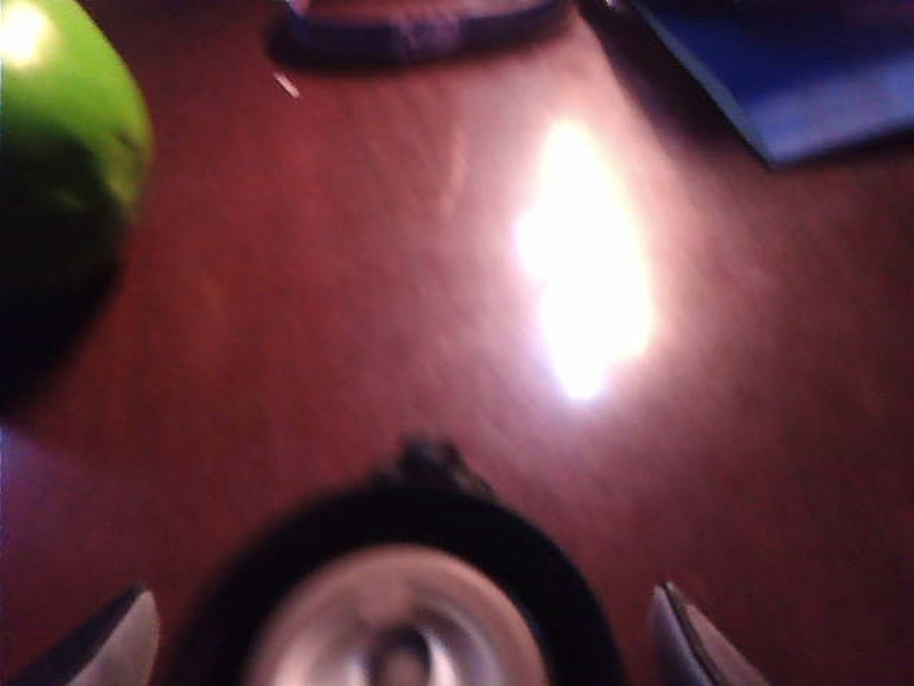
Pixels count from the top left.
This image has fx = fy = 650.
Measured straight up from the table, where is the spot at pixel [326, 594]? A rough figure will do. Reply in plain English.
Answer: Relative to the table, the height of the spot at pixel [326, 594] is 41mm.
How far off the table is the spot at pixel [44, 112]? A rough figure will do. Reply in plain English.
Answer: Measured up from the table, the spot at pixel [44, 112] is at 56mm.
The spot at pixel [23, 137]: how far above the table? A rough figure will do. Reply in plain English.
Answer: Measured up from the table, the spot at pixel [23, 137] is at 54mm.
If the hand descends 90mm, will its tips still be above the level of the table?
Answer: No.
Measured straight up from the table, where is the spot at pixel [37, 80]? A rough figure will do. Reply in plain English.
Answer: Relative to the table, the height of the spot at pixel [37, 80] is 60mm.
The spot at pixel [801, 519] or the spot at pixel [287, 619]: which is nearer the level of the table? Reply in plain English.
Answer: The one that's lower is the spot at pixel [801, 519].
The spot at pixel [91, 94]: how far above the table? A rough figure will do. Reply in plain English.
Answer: The spot at pixel [91, 94] is 52mm above the table.
